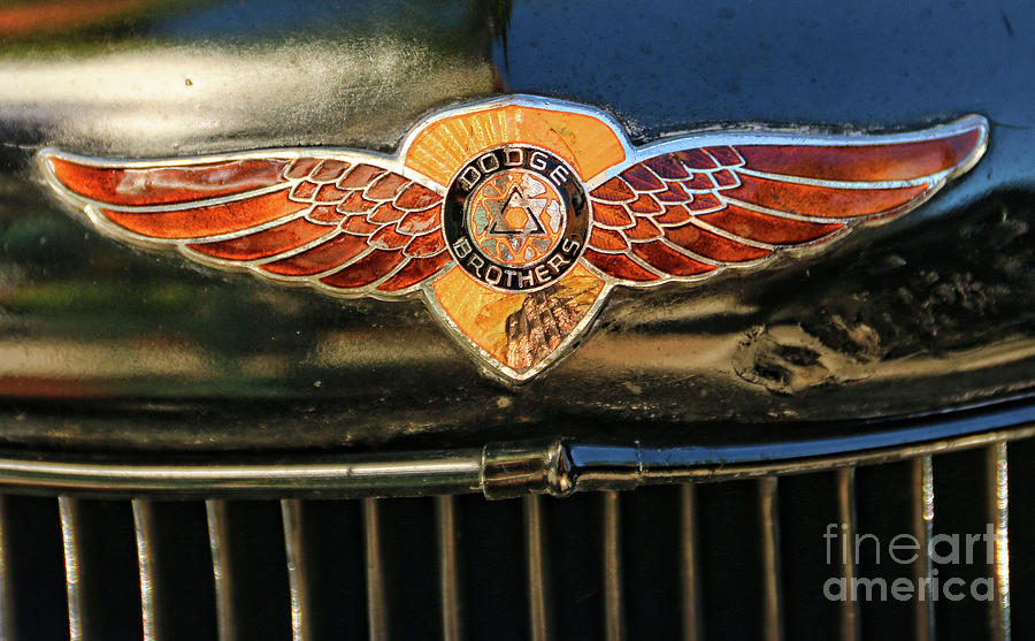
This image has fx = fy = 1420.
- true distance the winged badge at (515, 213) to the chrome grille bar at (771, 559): 8.9 cm.
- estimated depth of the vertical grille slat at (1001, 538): 28.6 cm.
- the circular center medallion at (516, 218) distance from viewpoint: 26.0 cm.
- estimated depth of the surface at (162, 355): 27.1 cm.
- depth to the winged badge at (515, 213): 26.0 cm.
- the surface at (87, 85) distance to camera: 26.6 cm.
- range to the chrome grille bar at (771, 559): 28.5 cm.
